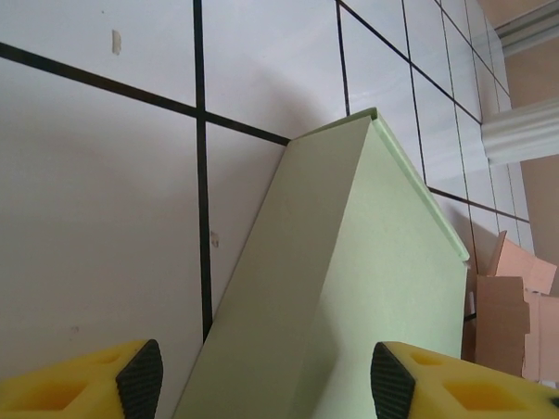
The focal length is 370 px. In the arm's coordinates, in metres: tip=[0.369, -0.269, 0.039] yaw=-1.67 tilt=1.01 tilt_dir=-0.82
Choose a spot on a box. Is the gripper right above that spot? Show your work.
Box: pixel (336, 278)
Going straight down, the gripper lands at: (261, 357)
Gap right in the picture ≈ 0.020 m
Gap up in the picture ≈ 0.021 m
Picture right, in the arm's axes = (cos(yaw), sin(yaw)) = (cos(-1.67), sin(-1.67)) = (-0.099, -0.995)
Picture up, in the arm's axes = (-sin(yaw), cos(yaw)) = (0.995, -0.099)
Move = gap right * picture right + gap up * picture up = 0.020 * (-0.099, -0.995) + 0.021 * (0.995, -0.099) = (0.019, -0.022) m
Goal = tip + move = (0.369, -0.269) + (0.019, -0.022) = (0.388, -0.291) m
Length of the move = sqrt(0.019^2 + (-0.022)^2) = 0.029 m
Lined up (within 0.02 m)? 0.029 >= 0.02, so no
